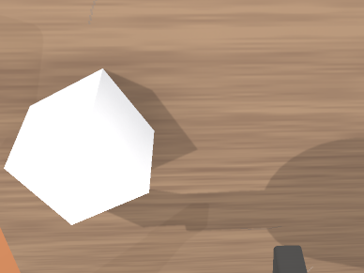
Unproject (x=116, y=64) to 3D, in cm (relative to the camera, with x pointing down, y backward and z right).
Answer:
(-2.6, -17.4, -2.4)

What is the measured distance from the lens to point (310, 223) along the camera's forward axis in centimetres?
23.2

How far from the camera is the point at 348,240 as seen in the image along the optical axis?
0.241 metres

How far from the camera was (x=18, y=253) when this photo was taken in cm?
24.7

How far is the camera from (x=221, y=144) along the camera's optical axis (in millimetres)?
198

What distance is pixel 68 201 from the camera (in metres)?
0.171

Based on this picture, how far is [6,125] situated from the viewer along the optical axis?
193 millimetres

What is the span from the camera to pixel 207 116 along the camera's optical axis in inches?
7.44

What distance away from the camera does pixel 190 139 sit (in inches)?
7.74

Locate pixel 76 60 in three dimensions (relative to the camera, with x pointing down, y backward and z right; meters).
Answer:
(-0.027, -0.173, -0.037)

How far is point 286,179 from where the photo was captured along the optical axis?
21.2 centimetres
